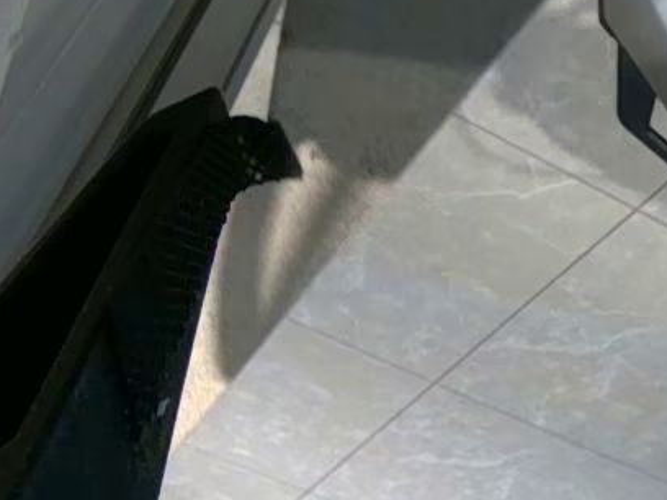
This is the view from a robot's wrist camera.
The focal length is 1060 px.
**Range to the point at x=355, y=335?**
Close to 1698 millimeters.

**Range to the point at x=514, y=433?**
Close to 1781 millimeters.

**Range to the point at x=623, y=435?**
Close to 1681 millimeters.

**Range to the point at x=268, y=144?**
Close to 117 millimeters.

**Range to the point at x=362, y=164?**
Close to 119 millimeters.

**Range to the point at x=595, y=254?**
Close to 1346 millimeters.

